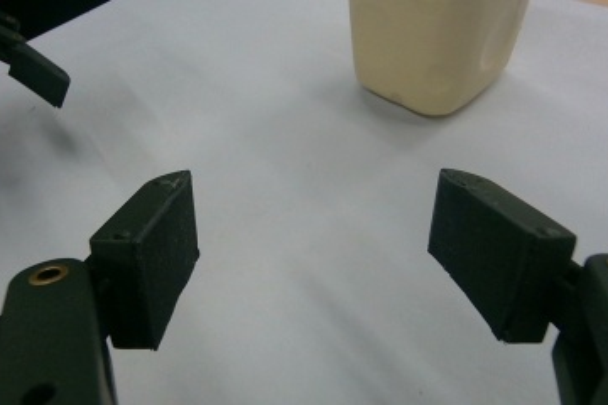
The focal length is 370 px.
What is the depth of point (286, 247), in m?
0.200
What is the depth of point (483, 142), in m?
0.219
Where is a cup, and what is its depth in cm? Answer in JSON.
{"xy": [436, 51], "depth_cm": 19.3}
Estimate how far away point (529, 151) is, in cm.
21.0
